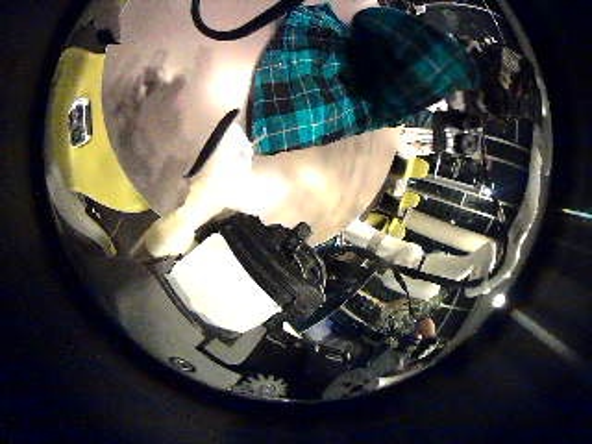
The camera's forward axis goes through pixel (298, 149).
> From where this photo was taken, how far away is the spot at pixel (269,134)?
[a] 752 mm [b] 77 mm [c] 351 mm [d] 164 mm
d
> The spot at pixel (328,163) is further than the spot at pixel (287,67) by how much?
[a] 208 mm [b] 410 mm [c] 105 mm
c
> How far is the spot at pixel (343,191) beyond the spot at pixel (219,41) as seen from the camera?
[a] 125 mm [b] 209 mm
b
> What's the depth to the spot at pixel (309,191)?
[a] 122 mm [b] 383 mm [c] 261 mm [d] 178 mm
c
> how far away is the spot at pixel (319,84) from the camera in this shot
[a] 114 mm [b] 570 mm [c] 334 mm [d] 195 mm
d
